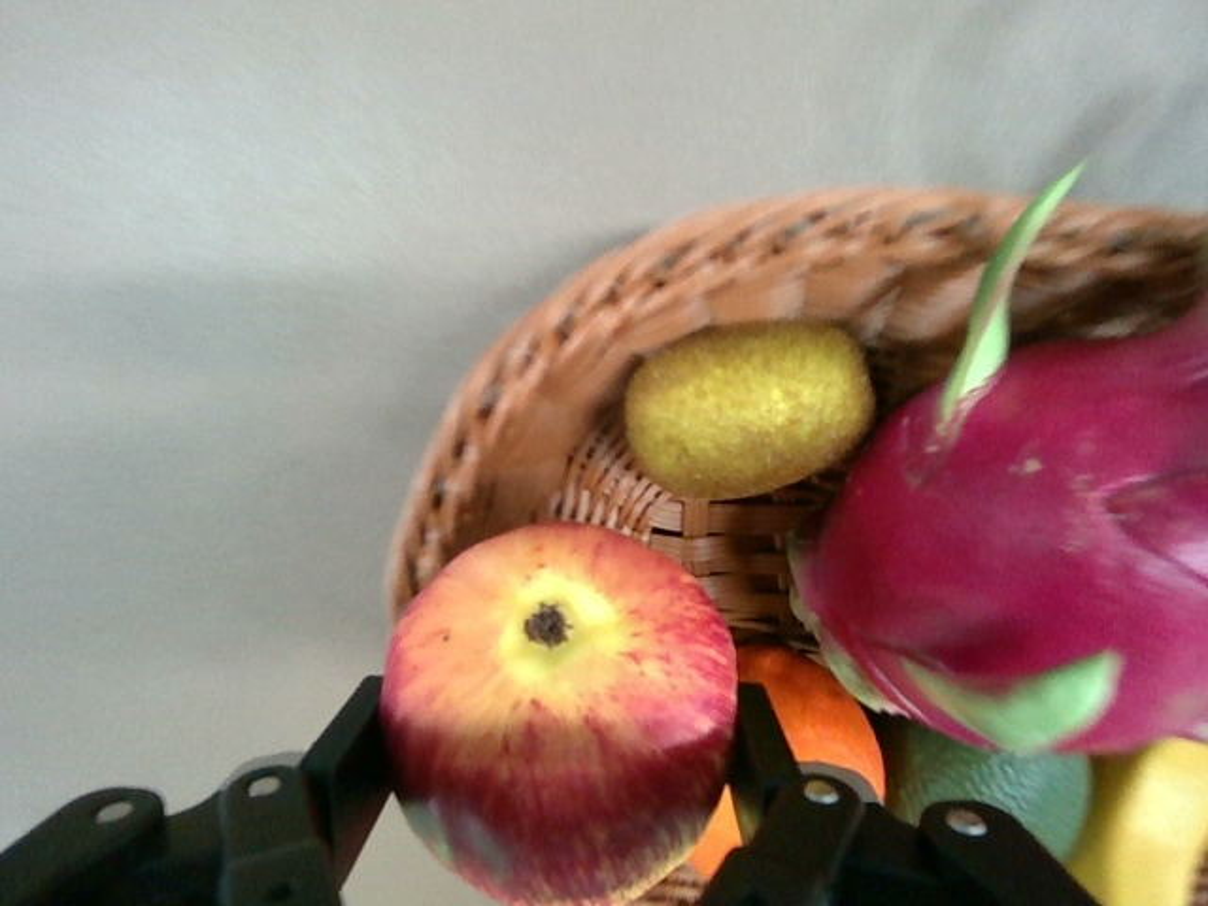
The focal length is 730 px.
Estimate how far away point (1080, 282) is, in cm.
17.7
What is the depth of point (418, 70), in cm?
22.6
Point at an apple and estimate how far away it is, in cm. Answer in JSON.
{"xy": [561, 704], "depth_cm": 11.8}
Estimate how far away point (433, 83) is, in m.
0.227
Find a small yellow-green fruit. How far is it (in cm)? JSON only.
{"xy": [750, 404], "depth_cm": 18.2}
